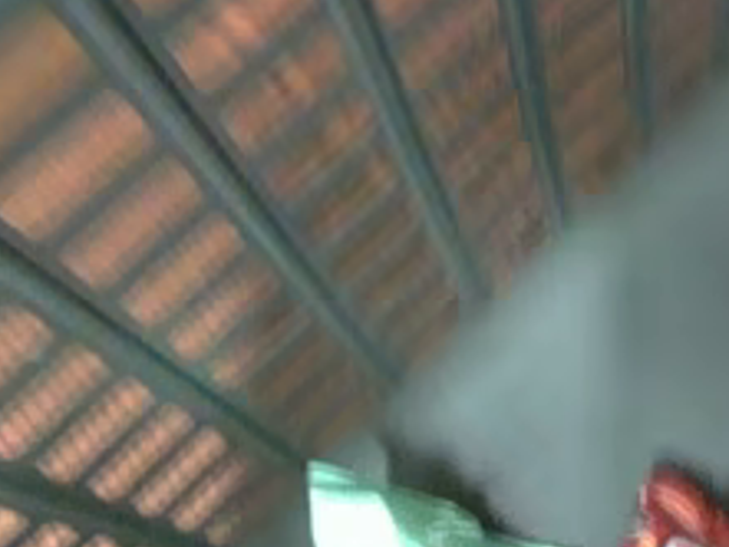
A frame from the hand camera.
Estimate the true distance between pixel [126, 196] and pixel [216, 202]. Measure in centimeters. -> I'd say 2.2 cm.
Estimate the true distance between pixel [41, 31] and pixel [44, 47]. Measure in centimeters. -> I'd say 0.3 cm.
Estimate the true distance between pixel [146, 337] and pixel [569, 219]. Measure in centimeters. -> I'd say 15.2 cm.
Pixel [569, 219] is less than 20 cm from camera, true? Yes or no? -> no
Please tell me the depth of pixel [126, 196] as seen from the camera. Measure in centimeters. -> 19.0 cm or so.
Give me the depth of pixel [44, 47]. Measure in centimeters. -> Somewhere near 15.7 cm.
